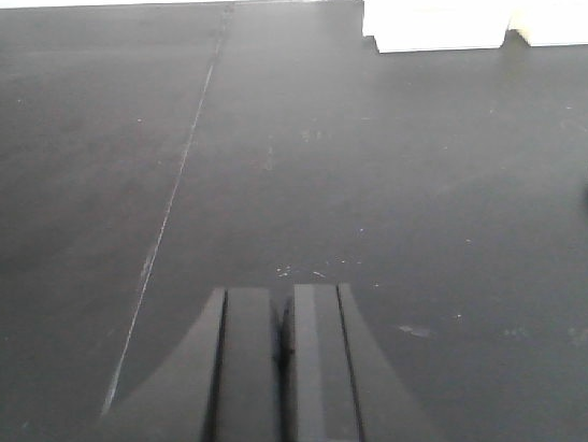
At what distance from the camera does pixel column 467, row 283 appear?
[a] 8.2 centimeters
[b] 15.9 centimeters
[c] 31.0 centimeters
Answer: c
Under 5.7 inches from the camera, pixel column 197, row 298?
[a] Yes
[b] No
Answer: b
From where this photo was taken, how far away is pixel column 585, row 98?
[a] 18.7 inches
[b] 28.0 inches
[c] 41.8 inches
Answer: a
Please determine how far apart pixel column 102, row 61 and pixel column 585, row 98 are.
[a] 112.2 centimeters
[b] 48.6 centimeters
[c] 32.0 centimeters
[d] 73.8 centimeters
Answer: b
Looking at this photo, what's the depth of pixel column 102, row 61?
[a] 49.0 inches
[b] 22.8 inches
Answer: b
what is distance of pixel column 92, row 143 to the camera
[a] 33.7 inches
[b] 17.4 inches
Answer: b
